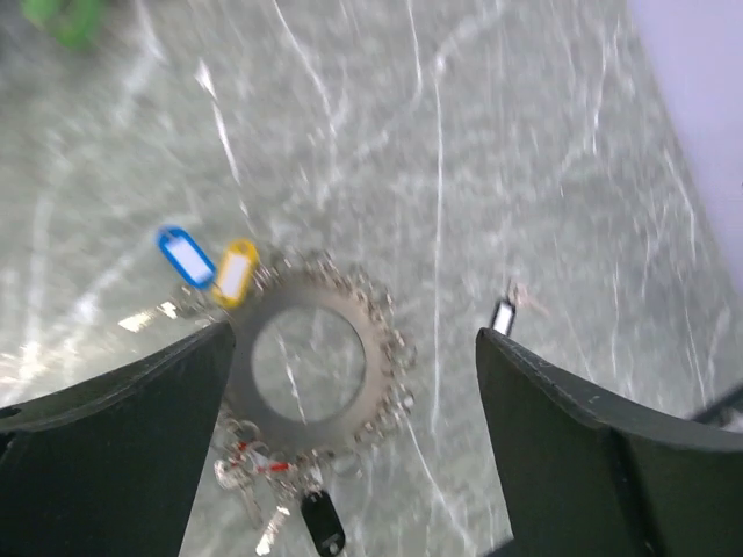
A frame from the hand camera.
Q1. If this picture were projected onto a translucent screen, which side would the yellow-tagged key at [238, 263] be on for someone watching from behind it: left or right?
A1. right

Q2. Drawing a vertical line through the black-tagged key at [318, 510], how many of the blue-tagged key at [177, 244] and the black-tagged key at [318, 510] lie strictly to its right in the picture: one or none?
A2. none

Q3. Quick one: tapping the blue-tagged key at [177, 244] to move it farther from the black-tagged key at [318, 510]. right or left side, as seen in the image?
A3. right

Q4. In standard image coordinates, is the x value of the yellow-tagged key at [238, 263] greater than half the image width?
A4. no

